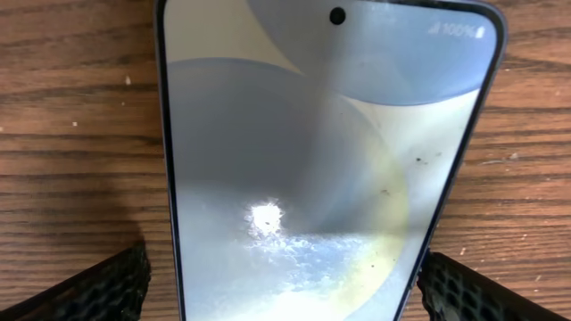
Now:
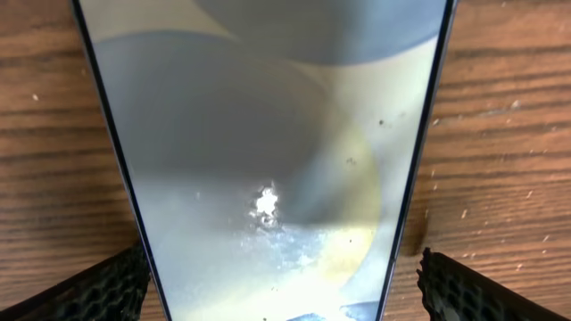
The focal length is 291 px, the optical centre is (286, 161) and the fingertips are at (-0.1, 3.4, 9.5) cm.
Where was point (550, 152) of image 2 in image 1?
[545, 199]
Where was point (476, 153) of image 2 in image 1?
[477, 197]
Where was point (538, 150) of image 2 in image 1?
[533, 197]
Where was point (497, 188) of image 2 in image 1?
[494, 229]
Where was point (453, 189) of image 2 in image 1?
[454, 228]
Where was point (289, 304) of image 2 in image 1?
out of view
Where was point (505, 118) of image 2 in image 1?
[504, 167]
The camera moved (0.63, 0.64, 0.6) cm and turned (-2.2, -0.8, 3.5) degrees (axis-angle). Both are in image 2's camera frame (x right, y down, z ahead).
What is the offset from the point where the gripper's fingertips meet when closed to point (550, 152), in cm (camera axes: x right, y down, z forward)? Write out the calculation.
Same point in image 1: (545, 199)
Lens distortion: small
With the camera's turn undone = (545, 199) rotated by (2.2, 0.8, -3.5) degrees = (553, 172)
Shift in y = 172 − 152 = 20 px
Pixels from centre = 172 − 161 = 11 px
Depth = (focal length × move down − pixels from centre × move ahead) / shift = (291 × 0.64 − 11 × 0.6) / 20 = (186.24 − 6.6) / 20 = 179.64 / 20 = 9.0 cm
Right of the camera ≈ 8.3 cm
Down from the camera ≈ -0.3 cm
From the fingertips = (right, down, depth) − fingertips = (8.3, -0.3, 9.0) − (-0.1, 3.4, 9.5) = (8.4, -3.7, -0.5) cm
Is that point where the fingertips would close? no
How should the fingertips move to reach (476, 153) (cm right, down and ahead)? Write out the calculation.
Same point in image 1: (477, 197)
Lens distortion: small
With the camera's turn undone = (477, 197) rotated by (2.2, 0.8, -3.5) degrees = (484, 174)
Shift in y = 174 − 153 = 21 px
Pixels from centre = 174 − 161 = 13 px
Depth = (focal length × move down − pixels from centre × move ahead) / shift = (291 × 0.64 − 13 × 0.6) / 21 = (186.24 − 7.8) / 21 = 178.44 / 21 = 8.5 cm
Right of the camera = (x − centre x) × depth / focal length = (476 − 286) × 8.5 / 291 = 5.5 cm
Down from the camera = (y − centre y) × depth / focal length = (153 − 161) × 8.5 / 291 = -0.2 cm
From the fingertips = (right, down, depth) − fingertips = (5.5, -0.2, 8.5) − (-0.1, 3.4, 9.5) = (5.6, -3.6, -1.0) cm
Is that point where the fingertips would close? no
